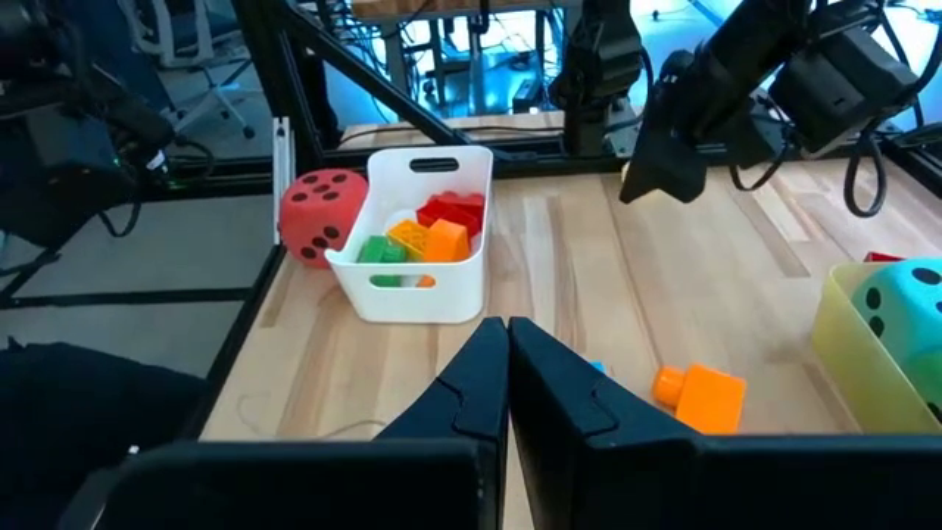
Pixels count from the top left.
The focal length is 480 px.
[request] To put the orange block seen at (704, 395) where the white plastic bin seen at (446, 302) is, should it go right or left in the photo? Return JSON.
[reply] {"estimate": "left"}
[request] quick one: does the red die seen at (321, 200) move right or left to get to the orange block seen at (704, 395)? Return JSON.
[reply] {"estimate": "right"}
[request] Starting at the orange block seen at (704, 395) in the picture, would you move down or up to reach the red die? Return JSON.
[reply] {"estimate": "up"}
[request] I'm curious, is the red die wider than 20 cm? Return JSON.
[reply] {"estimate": false}
[request] Where is the white plastic bin seen at (446, 302) vertically in the frame compared to the orange block seen at (704, 395), up or down? Return JSON.
[reply] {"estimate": "up"}
